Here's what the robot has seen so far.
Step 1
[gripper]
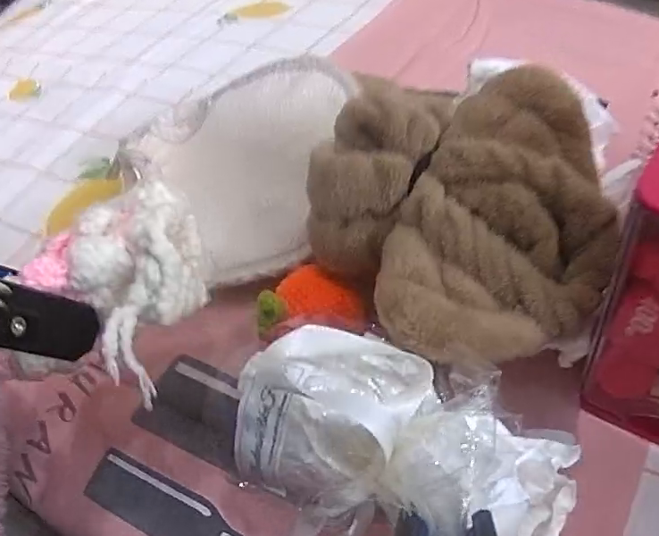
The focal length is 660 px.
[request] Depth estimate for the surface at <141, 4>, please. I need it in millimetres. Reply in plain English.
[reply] Close to 632mm.
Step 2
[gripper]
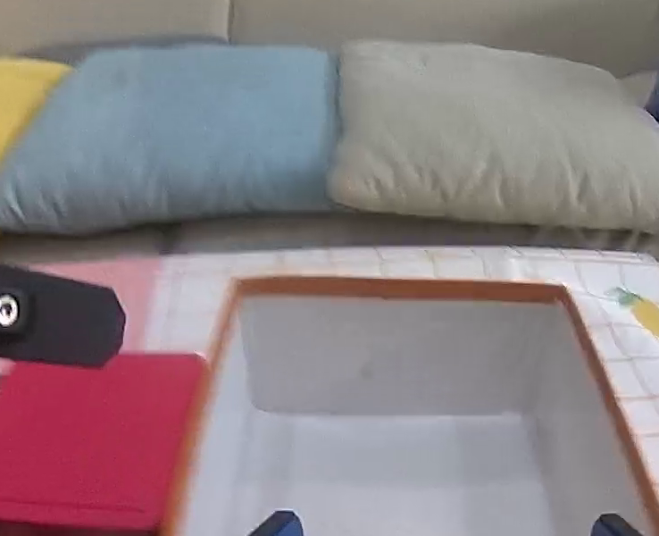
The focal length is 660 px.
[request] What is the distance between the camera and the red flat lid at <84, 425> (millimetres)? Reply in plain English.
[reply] Around 301mm.
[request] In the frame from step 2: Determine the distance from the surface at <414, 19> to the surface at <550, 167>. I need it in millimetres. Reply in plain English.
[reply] It's about 717mm.
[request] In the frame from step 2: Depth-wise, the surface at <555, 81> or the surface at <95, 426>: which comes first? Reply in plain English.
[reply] the surface at <95, 426>
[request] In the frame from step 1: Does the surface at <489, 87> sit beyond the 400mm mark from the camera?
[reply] No
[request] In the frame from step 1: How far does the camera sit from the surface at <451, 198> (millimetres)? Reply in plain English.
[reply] It's about 237mm away.
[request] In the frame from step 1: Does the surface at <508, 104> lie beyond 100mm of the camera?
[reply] Yes
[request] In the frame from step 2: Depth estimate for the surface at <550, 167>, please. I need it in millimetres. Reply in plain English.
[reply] It's about 673mm away.
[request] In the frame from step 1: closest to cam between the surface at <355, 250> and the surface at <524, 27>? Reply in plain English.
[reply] The surface at <355, 250> sits closer.
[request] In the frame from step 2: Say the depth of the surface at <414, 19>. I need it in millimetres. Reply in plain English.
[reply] Looks like 1270mm.
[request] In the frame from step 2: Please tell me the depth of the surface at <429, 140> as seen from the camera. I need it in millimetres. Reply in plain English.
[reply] Estimated at 688mm.
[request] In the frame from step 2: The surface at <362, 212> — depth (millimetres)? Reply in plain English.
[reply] The camera is 734mm from the surface at <362, 212>.
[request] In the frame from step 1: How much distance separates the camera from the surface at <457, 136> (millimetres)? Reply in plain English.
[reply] The camera is 250mm from the surface at <457, 136>.
